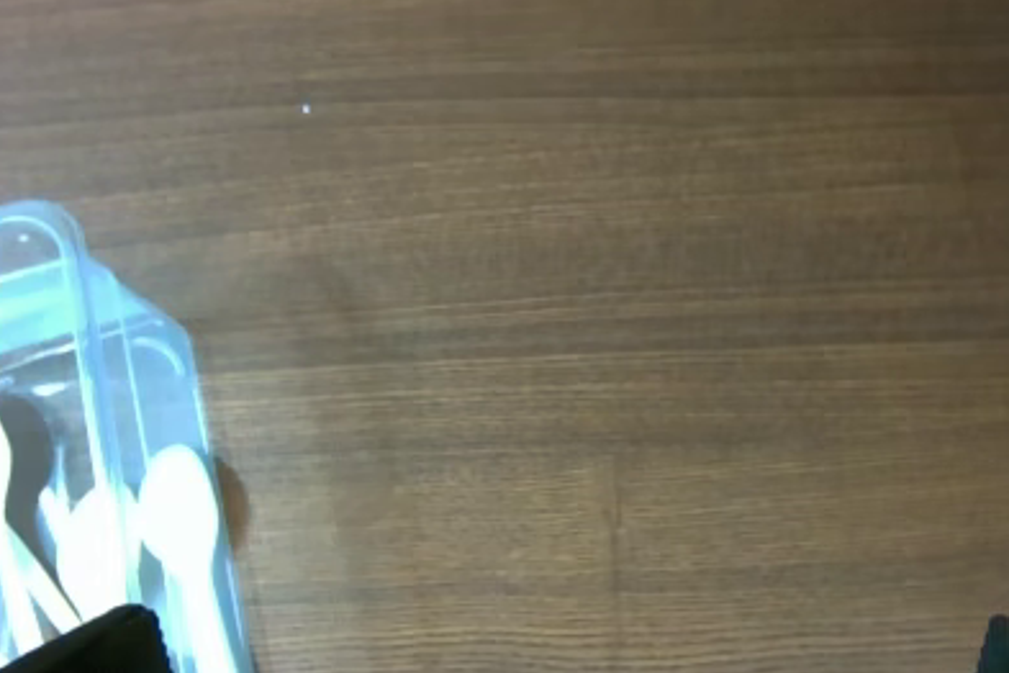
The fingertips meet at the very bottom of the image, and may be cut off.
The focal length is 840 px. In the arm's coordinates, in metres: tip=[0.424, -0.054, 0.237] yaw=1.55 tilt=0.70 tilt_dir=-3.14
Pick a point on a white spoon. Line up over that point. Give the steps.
White spoon: pixel (175, 494)
Where the gripper would land: (584, 601)
Gap right in the picture ≈ -0.168 m
Gap up in the picture ≈ 0.041 m
Picture right, in the arm's axes = (cos(yaw), sin(yaw)) = (cos(1.55), sin(1.55)) = (0.021, 1.000)
Picture up, in the arm's axes = (-sin(yaw), cos(yaw)) = (-1.000, 0.021)
Move = gap right × picture right + gap up × picture up = -0.168 × (0.021, 1.000) + 0.041 × (-1.000, 0.021) = (-0.045, -0.167) m
Goal = tip + move = (0.424, -0.054) + (-0.045, -0.167) = (0.379, -0.221) m
Length of the move = √((-0.045)² + (-0.167)²) = 0.173 m
Lined up before moving (within 0.02 m)? 0.173 ≥ 0.02, so no
